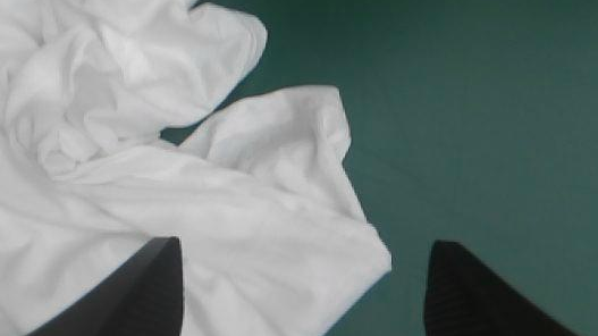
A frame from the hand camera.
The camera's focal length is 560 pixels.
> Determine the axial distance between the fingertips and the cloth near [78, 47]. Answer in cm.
19.2
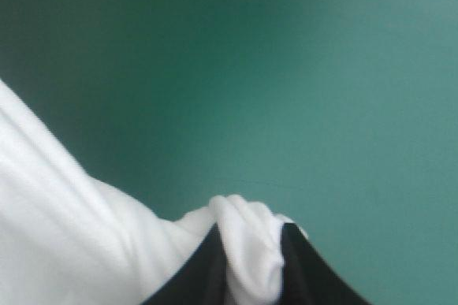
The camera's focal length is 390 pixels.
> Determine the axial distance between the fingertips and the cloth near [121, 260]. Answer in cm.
2.3
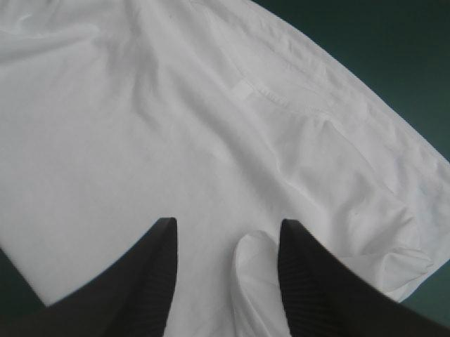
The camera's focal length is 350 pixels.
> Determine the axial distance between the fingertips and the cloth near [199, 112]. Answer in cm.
19.7
